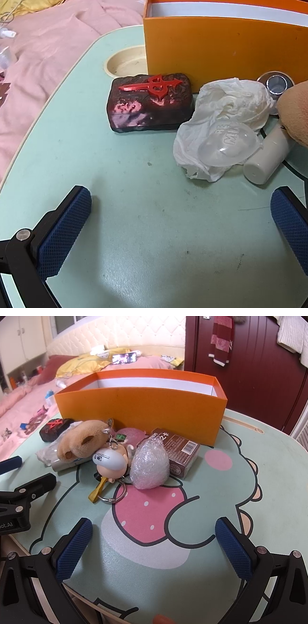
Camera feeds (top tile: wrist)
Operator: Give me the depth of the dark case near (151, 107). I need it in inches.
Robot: ~5.3 inches
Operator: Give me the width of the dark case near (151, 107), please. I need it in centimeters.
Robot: ~4.1 centimeters
